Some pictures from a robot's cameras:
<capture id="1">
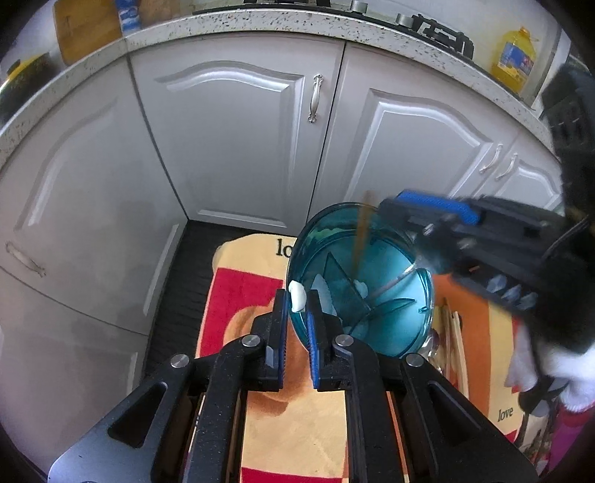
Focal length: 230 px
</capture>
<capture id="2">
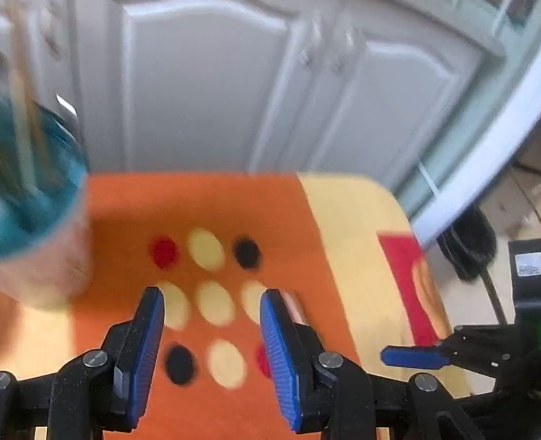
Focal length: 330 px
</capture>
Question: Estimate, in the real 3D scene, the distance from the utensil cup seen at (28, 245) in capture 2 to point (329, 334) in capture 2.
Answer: 0.26 m

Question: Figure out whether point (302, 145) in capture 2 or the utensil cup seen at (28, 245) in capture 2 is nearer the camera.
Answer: The utensil cup seen at (28, 245) in capture 2

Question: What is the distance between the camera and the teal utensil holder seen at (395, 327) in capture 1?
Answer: 0.17 m

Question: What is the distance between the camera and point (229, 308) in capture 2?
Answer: 0.28 m

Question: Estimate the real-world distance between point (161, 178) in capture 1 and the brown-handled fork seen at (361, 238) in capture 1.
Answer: 0.64 m

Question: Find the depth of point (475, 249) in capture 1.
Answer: 0.07 m

